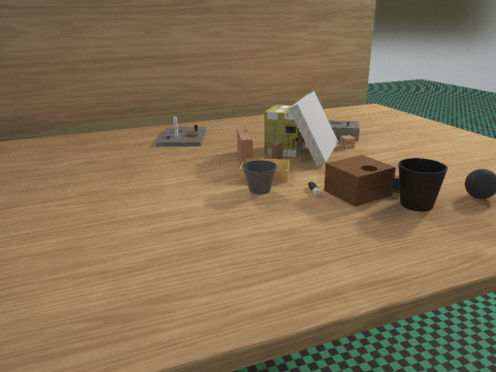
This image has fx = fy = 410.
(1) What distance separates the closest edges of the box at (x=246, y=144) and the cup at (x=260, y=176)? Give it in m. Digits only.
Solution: 0.096
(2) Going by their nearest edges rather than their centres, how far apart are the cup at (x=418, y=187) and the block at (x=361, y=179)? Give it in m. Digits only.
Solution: 0.016
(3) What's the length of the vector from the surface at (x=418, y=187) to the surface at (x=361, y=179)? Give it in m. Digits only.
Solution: 0.096
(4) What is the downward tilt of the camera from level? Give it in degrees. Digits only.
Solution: 23
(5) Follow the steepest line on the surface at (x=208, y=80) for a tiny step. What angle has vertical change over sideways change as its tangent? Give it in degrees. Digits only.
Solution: 90
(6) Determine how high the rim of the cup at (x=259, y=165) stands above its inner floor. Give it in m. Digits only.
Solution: 0.050
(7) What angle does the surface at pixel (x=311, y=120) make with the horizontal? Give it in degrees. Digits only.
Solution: 62
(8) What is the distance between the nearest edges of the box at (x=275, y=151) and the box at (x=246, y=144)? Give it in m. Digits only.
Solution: 0.046
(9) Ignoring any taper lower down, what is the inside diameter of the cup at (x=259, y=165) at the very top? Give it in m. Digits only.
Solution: 0.066
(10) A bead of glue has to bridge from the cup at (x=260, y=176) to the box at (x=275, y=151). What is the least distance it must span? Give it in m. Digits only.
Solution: 0.113
